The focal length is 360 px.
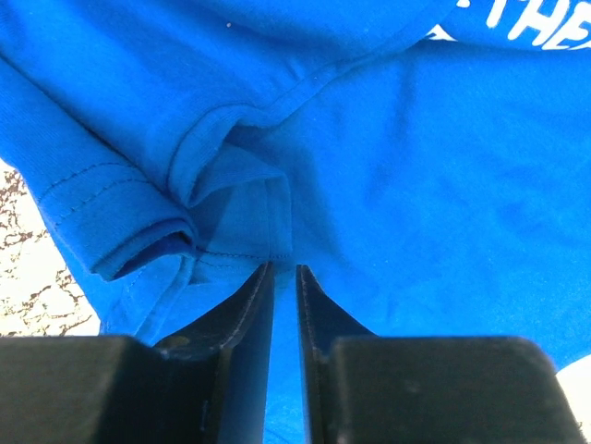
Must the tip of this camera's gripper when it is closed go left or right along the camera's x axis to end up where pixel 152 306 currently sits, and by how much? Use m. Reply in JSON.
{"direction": "left", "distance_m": 0.049}

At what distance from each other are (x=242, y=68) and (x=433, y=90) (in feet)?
0.212

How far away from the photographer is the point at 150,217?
0.265ft

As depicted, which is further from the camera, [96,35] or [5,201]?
[5,201]

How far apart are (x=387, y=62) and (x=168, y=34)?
0.227ft

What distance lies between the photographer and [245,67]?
11.5 centimetres

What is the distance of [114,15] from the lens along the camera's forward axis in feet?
0.326

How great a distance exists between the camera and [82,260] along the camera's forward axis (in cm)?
7.6

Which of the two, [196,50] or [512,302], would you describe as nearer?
[196,50]

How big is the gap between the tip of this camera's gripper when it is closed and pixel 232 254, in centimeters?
2.2

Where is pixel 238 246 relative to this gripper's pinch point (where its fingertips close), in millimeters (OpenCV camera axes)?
(-18, -10, 1)

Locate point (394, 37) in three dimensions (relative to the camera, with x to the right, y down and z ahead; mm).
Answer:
(26, -52, 98)

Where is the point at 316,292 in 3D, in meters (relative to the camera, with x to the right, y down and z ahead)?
(0.005, 0.020, 0.109)

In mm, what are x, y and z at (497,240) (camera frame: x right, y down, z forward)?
(84, 6, 152)

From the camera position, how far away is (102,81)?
0.289ft

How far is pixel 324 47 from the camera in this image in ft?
0.346

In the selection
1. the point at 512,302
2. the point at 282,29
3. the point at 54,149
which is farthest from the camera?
the point at 512,302

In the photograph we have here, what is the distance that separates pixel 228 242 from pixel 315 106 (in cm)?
6.4

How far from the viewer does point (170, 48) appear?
101mm

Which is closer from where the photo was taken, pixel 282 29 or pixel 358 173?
pixel 282 29

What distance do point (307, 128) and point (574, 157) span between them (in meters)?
0.100

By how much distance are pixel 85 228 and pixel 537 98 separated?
144 mm

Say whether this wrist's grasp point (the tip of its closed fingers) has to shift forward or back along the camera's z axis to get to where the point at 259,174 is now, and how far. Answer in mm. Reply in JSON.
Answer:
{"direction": "back", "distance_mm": 34}

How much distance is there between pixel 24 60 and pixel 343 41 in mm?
84

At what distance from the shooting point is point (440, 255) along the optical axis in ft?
0.507

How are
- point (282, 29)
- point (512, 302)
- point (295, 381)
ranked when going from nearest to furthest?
point (282, 29), point (512, 302), point (295, 381)

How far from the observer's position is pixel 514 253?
0.155 meters
